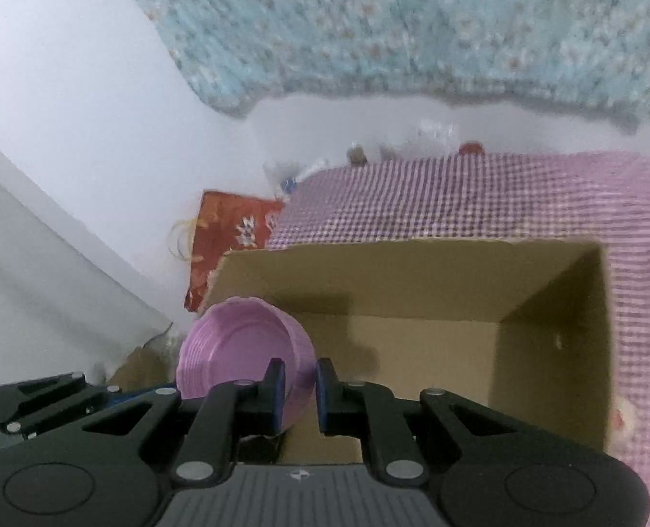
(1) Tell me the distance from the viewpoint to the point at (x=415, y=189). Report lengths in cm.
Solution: around 40.0 cm
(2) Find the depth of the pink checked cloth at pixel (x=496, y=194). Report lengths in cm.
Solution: around 34.2 cm
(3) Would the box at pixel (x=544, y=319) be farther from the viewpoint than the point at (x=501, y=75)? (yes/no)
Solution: no
